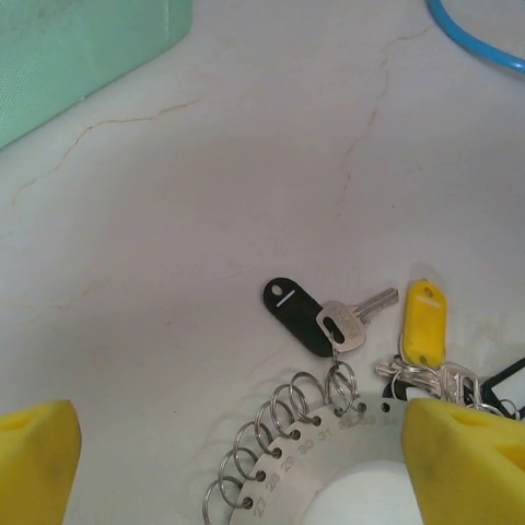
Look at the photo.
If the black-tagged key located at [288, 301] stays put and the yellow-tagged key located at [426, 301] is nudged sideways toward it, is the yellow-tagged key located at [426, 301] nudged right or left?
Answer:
Left.
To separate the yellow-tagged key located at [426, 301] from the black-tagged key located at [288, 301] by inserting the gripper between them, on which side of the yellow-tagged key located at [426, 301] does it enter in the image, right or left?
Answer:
Left.
